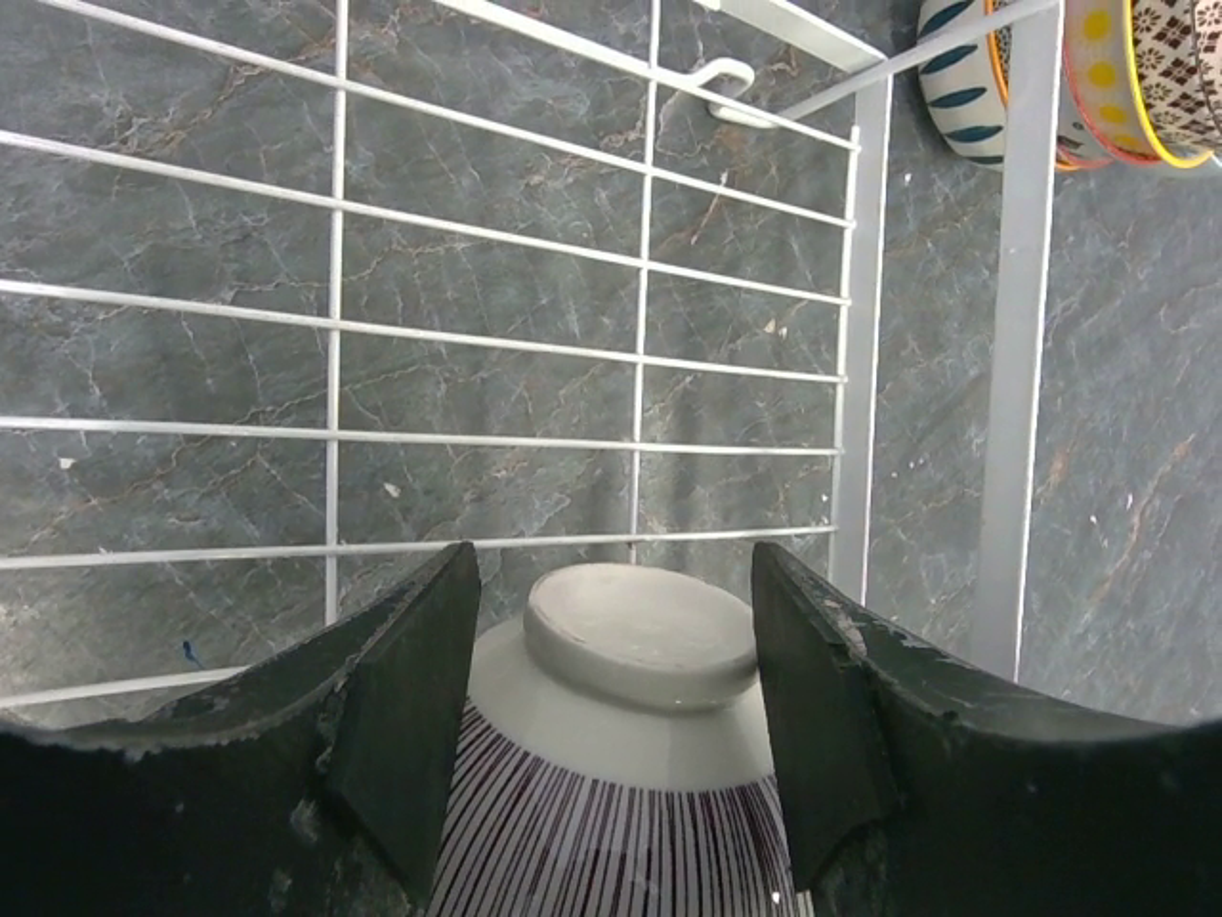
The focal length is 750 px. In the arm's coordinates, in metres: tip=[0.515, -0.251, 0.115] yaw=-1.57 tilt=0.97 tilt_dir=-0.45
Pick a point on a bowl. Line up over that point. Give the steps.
Bowl: pixel (613, 791)
Spot straight below the gripper: (446, 510)
Offset right in the picture ≈ -0.018 m (measured in the arm's xy plane; from this camera angle, the point appears right of the landing spot)
Offset up in the picture ≈ -0.031 m
Picture right, in the arm's axes = (cos(yaw), sin(yaw)) = (cos(-1.57), sin(-1.57)) = (0.001, -1.000)
Picture up, in the arm's axes = (-sin(yaw), cos(yaw)) = (1.000, 0.001)
Move = offset right * picture right + offset up * picture up = -0.018 * (0.001, -1.000) + (-0.031) * (1.000, 0.001) = (-0.031, 0.018) m
Goal = tip + move = (0.515, -0.251) + (-0.031, 0.018) = (0.484, -0.233) m
Length of the move = sqrt((-0.031)^2 + 0.018^2) = 0.036 m
Lined up before moving (within 0.02 m)? 0.036 >= 0.02, so no
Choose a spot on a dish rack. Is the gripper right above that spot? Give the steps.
Dish rack: pixel (867, 67)
Spot straight below the gripper: (446, 510)
Offset right in the picture ≈ 0.127 m
Offset up in the picture ≈ 0.144 m
Picture right, in the arm's axes = (cos(yaw), sin(yaw)) = (cos(-1.57), sin(-1.57)) = (0.001, -1.000)
Picture up, in the arm's axes = (-sin(yaw), cos(yaw)) = (1.000, 0.001)
Move = offset right * picture right + offset up * picture up = 0.127 * (0.001, -1.000) + 0.144 * (1.000, 0.001) = (0.144, -0.127) m
Goal = tip + move = (0.515, -0.251) + (0.144, -0.127) = (0.659, -0.378) m
Length of the move = sqrt(0.144^2 + (-0.127)^2) = 0.192 m
Lined up (within 0.02 m)? 0.192 >= 0.02, so no
